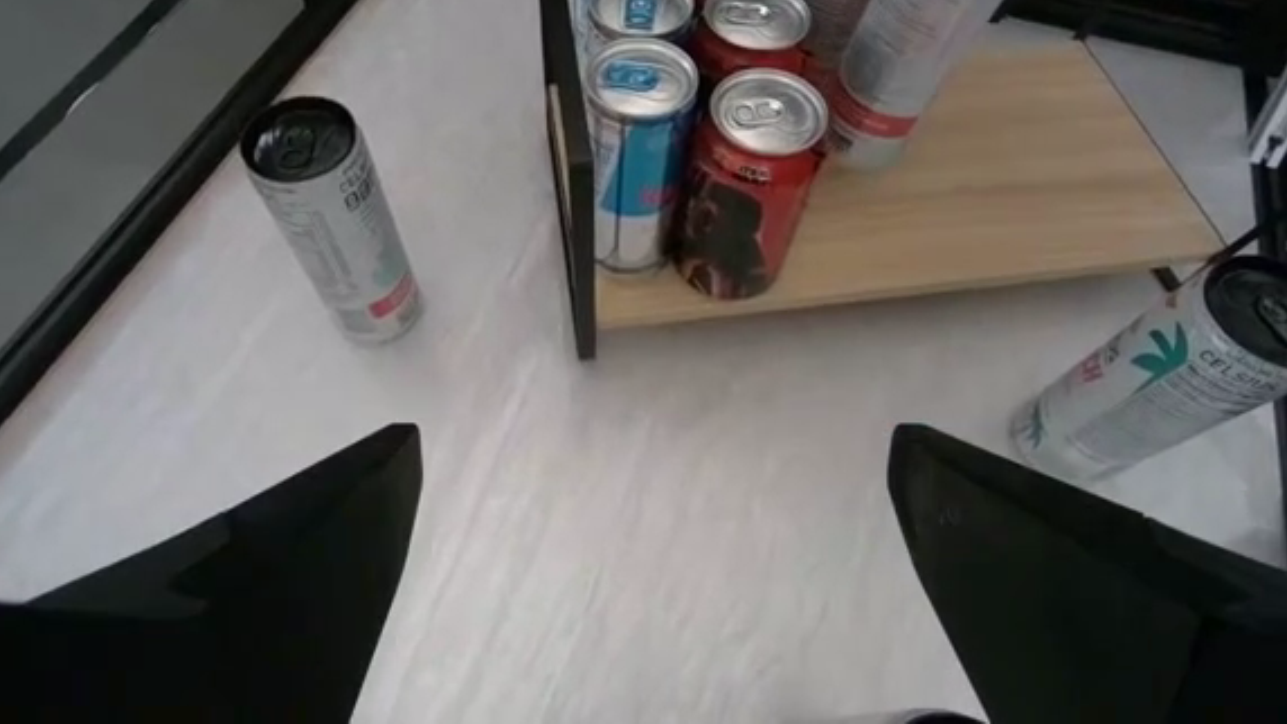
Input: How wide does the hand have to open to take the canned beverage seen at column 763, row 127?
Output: 56 millimeters
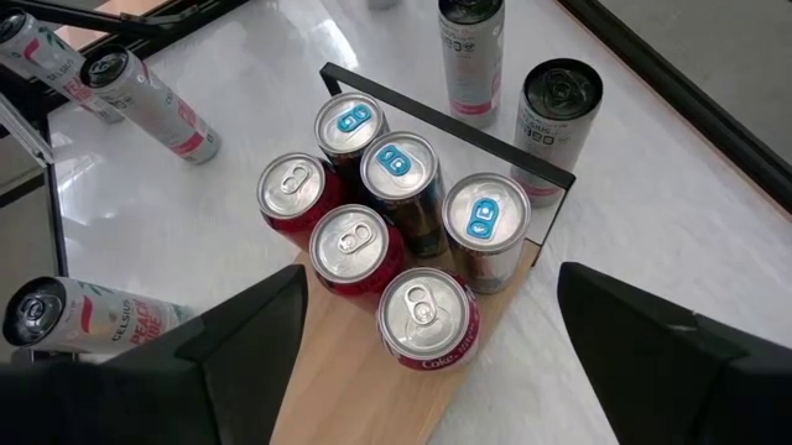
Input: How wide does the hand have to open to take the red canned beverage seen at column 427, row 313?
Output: 60 millimeters
